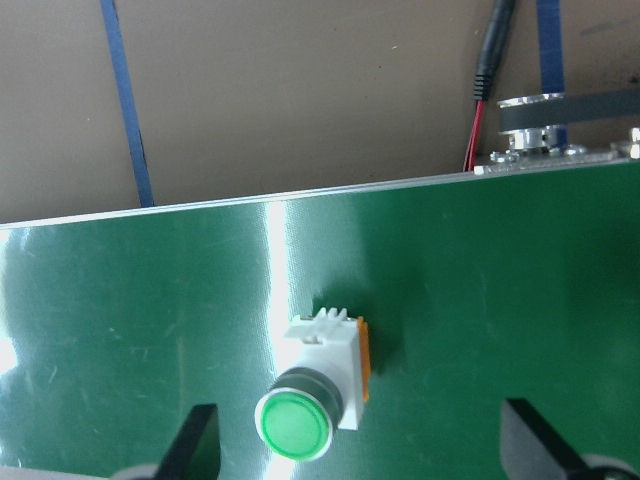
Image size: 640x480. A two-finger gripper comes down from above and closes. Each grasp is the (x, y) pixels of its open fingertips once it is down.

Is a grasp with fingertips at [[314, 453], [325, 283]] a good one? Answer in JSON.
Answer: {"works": true}

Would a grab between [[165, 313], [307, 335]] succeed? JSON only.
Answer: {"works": false, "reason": "finger_hits_object"}

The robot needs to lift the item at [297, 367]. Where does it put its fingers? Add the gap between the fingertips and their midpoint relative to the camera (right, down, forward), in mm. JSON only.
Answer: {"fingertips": [[258, 362], [390, 379]], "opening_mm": 59, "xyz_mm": [-1, 56, 198]}

